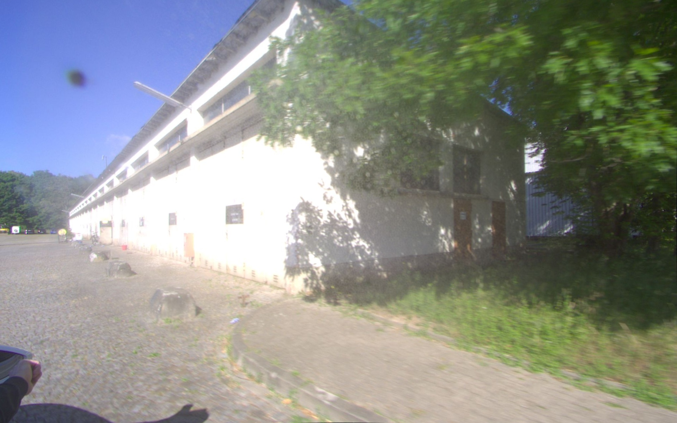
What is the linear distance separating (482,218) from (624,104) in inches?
330

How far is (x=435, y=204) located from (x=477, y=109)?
6.72m

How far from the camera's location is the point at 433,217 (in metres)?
9.00

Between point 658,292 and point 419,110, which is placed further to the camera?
point 658,292

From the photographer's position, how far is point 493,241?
36.1ft

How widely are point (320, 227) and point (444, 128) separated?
4.04 m

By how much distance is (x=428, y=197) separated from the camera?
8875 mm

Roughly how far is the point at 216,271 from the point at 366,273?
15.9 feet

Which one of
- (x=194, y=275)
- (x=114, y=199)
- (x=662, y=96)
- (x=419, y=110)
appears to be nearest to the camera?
(x=419, y=110)

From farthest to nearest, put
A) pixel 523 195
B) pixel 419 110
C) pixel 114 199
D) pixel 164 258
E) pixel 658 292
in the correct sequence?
pixel 114 199
pixel 164 258
pixel 523 195
pixel 658 292
pixel 419 110

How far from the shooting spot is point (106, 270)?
1108cm

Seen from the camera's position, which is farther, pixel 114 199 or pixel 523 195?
pixel 114 199

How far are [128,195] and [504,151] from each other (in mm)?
21635

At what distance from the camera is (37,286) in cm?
832

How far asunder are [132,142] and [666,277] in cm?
2107

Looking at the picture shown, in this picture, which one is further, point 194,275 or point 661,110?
point 194,275

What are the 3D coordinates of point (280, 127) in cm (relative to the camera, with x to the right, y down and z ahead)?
(-64, -96, 382)

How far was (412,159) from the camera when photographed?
4010 mm

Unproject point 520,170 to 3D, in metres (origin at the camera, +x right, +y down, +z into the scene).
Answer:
(6.50, -1.64, 12.38)

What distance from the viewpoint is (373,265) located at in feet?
24.8

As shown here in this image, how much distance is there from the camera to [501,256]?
11.3 meters

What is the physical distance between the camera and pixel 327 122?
3.20m

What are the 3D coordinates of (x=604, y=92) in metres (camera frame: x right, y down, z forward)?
(1.94, -0.88, 2.52)
